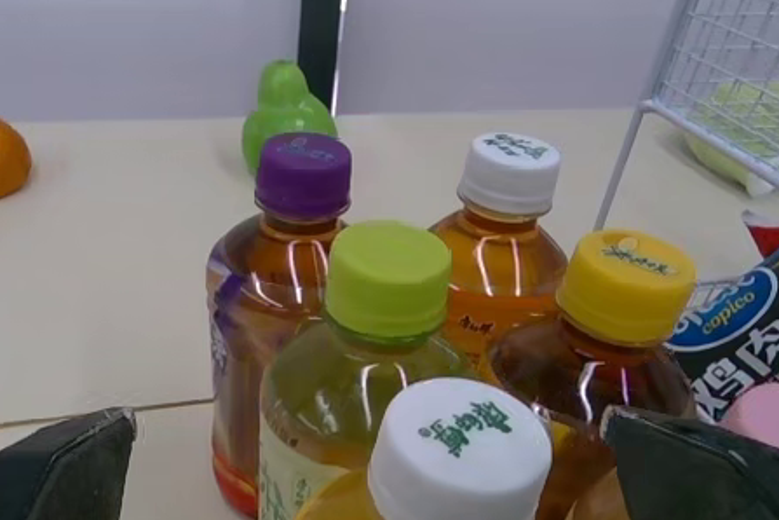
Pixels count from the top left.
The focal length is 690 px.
- Is the purple-capped bottle at (265, 271) lost if only the left half of the frame is kept?
= no
- If the robot collected items in top-down order as shown in the photo, which of the purple-capped bottle at (265, 271) or the green-capped bottle at (331, 384) would be collected later?
= the green-capped bottle
